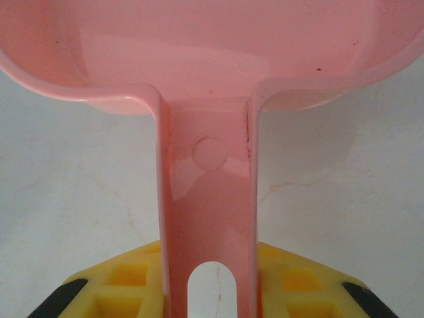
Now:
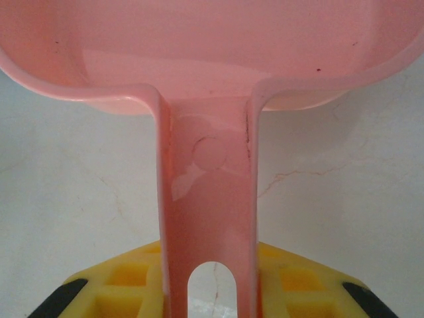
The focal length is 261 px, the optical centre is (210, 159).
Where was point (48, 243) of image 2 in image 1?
[63, 254]
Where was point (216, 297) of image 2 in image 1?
[219, 300]
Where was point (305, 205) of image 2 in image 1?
[297, 213]
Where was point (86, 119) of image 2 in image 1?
[101, 140]
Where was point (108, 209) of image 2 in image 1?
[120, 221]
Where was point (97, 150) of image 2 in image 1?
[110, 167]
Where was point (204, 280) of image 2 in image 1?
[208, 284]
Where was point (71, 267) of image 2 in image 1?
hidden
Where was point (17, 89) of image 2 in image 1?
[39, 114]
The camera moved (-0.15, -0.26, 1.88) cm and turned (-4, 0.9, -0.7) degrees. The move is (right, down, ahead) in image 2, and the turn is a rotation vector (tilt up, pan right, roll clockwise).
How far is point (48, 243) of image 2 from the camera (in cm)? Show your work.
In image 1: (63, 254)
Lens distortion: small
Without the rotation = (63, 254) rotated by (4, -0.9, 0.7) degrees = (60, 233)
Shift in x = 60 - 48 = 12 px
Pixels from centre = 60 - 210 = -150 px
Depth = (focal length · move right - pixels from centre · move ahead) / shift = (261 · (-0.15) - (-150) · 1.88) / 12 = (-39.15 - (-282)) / 12 = 242.85 / 12 = 20.2 cm
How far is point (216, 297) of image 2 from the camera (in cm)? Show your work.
In image 1: (219, 300)
Lens distortion: small
Without the rotation = (219, 300) rotated by (4, -0.9, 0.7) degrees = (213, 277)
Shift in y = 277 - 297 = -20 px
Pixels from centre = 277 - 159 = 118 px
Depth = (focal length · move down - pixels from centre · move ahead) / shift = (261 · (-0.26) - 118 · 1.88) / (-20) = (-67.86 - 221.84) / (-20) = -289.7 / (-20) = 14.5 cm
